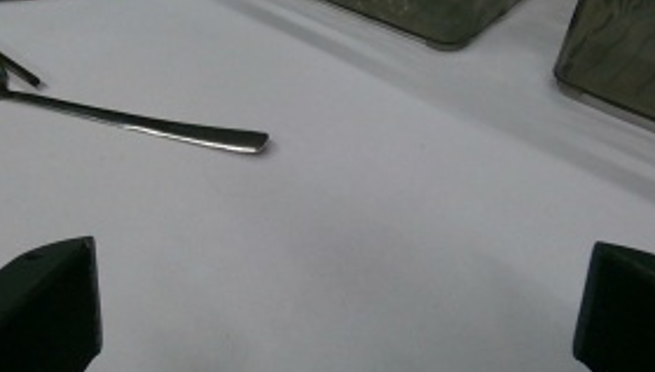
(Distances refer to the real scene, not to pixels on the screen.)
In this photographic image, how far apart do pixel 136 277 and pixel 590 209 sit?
139 mm

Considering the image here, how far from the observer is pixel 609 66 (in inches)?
7.16

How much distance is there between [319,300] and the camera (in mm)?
142

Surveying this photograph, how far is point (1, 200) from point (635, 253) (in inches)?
7.52

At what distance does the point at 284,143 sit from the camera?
0.614ft

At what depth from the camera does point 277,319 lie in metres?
0.138

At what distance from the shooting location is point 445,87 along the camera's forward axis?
0.667ft

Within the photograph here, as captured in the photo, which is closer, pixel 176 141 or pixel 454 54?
pixel 176 141

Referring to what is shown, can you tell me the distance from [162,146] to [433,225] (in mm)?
104

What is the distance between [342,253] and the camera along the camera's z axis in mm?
152

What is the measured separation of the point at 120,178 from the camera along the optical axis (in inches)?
7.06

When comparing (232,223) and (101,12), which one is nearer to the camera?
(232,223)

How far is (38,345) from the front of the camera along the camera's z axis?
6.6cm

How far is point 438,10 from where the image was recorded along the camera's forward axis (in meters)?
0.212

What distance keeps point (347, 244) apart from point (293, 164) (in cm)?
4.0

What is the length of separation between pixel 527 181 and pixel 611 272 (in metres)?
0.089

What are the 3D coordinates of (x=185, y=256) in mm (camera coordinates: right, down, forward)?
(-44, 22, 155)

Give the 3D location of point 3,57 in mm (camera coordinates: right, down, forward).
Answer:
(-155, -62, 233)

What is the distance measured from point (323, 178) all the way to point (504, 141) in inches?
2.51

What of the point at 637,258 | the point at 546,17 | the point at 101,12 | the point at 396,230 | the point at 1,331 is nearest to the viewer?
the point at 1,331

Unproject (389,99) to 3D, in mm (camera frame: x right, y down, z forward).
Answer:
(23, -33, 201)

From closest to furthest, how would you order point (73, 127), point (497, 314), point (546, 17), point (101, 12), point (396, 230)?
point (497, 314), point (396, 230), point (73, 127), point (546, 17), point (101, 12)

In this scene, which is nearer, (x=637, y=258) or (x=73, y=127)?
(x=637, y=258)
